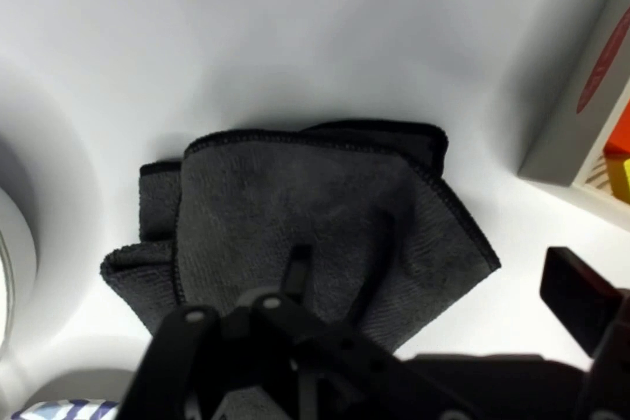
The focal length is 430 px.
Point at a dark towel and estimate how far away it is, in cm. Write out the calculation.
Location: (335, 187)
Opposite edges: (140, 215), (488, 244)
Size in the image = √((488 − 140)² + (244 − 215)²) = 349 px
True size ≈ 18.1 cm
Distance = focal length × true size / size in the image = 430 × 18.1 / 349 = 22.3 cm
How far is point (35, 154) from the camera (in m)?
0.245
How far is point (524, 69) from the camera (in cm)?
23.5
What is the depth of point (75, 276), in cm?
25.6
